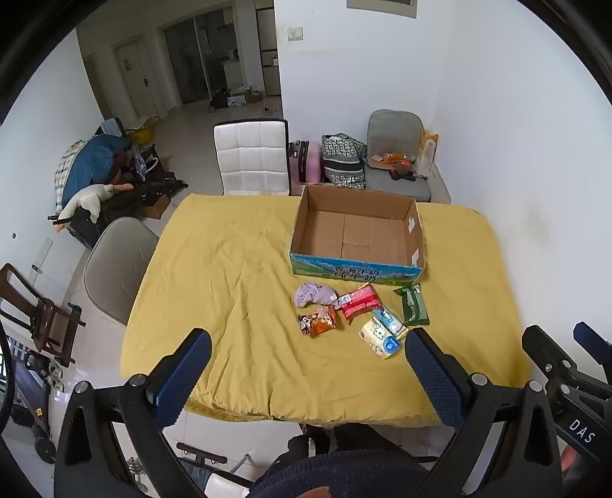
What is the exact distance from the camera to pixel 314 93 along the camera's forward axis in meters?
1.195

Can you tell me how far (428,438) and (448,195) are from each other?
1.312 metres

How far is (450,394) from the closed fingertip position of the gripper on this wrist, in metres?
0.086

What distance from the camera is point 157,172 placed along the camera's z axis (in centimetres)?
188.6

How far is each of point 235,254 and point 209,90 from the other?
4.571 meters

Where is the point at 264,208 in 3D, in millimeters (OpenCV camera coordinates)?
(-144, -175, 770)

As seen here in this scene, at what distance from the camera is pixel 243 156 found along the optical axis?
3.668 ft

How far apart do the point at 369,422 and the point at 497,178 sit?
900 mm

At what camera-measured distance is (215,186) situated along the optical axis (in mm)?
2028

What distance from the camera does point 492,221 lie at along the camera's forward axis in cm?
66.7

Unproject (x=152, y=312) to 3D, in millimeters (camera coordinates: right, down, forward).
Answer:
(-444, 149, 556)

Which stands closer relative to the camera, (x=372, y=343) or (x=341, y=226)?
(x=372, y=343)

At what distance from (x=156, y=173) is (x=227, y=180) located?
1.281m

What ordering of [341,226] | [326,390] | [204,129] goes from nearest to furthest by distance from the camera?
1. [326,390]
2. [341,226]
3. [204,129]

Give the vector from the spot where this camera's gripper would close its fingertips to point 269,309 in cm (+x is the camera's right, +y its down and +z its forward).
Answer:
(-9.5, 8.9, 44.9)

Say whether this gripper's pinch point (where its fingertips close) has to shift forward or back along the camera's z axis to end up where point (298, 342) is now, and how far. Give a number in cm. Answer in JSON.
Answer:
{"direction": "forward", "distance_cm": 40.3}

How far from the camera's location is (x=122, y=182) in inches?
60.81

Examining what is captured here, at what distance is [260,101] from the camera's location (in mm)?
3310

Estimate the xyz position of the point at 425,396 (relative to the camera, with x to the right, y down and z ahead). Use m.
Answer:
(0.283, 0.324, 0.442)

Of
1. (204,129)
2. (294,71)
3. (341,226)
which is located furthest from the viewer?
(204,129)

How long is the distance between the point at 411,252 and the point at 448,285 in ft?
0.489

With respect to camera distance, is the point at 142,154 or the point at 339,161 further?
the point at 142,154

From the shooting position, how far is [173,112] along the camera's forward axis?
3.437 metres

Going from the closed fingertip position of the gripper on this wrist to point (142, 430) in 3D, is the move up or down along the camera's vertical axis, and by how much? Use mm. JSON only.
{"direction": "down", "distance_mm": 18}

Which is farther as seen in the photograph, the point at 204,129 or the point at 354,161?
the point at 204,129

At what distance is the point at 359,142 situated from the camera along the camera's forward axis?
1414 millimetres

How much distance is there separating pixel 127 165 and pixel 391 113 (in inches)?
92.68
